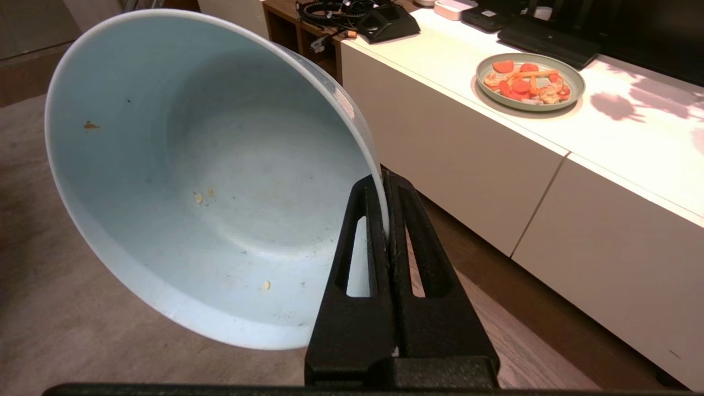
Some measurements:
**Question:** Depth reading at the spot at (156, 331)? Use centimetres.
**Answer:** 81.8 cm

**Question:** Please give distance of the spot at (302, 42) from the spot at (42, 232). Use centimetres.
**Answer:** 93.5 cm

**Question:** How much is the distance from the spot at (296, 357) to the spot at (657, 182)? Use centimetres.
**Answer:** 73.2 cm

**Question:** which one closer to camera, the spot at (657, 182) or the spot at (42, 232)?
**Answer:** the spot at (657, 182)

